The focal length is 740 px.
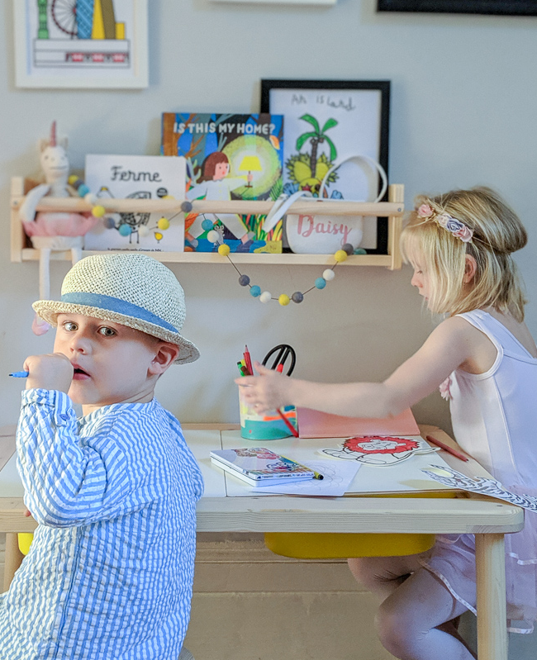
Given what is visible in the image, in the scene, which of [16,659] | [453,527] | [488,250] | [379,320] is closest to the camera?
[16,659]

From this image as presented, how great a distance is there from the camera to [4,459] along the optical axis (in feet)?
4.61

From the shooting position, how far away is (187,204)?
1.51 meters

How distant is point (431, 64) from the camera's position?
1.65m

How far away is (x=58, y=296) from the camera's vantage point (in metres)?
1.63

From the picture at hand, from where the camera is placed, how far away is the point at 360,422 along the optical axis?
1.59 metres

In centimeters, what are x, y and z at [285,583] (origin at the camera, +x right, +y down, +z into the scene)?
(4, 59, 175)

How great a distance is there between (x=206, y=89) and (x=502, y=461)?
988 millimetres

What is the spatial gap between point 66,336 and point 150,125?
2.42 ft

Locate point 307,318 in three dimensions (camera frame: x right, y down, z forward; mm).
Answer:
(89, -27, 1699)

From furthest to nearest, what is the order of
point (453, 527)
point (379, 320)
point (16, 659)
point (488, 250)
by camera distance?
point (379, 320) → point (488, 250) → point (453, 527) → point (16, 659)

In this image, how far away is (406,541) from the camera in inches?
52.5

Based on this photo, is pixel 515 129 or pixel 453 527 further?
pixel 515 129

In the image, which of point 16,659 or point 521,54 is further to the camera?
point 521,54

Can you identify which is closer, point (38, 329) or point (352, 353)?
point (38, 329)

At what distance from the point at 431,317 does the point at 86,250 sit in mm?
787

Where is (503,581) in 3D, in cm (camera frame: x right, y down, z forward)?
(38, 40, 123)

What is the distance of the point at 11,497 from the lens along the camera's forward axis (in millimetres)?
1191

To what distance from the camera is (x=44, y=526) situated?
100cm

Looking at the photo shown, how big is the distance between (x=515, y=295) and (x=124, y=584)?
95 centimetres

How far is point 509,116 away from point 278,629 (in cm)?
128

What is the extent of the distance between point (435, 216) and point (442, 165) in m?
0.28

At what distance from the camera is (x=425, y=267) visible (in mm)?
1479
